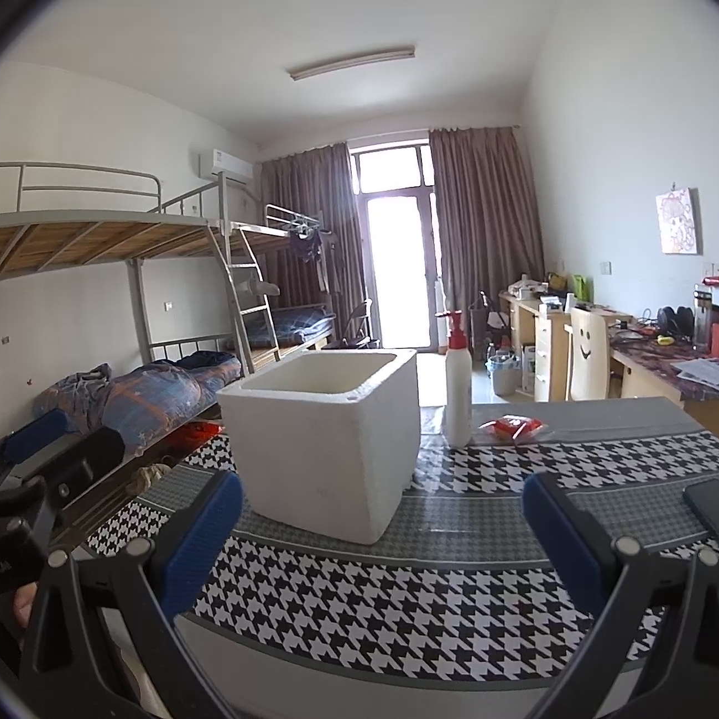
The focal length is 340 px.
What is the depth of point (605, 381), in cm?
99.6
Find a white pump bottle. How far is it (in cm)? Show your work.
Pixel: (457, 382)
Endpoints: (456, 447), (459, 310)
Size in pixels = sqrt((459 - 456)**2 + (447 - 310)**2) = 137 px
True size ~ 20.0 cm
Depth = focal length * true size / size in pixels = 340 * 20.0 / 137 = 49.6 cm
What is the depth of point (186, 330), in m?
2.778
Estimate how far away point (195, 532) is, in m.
0.075
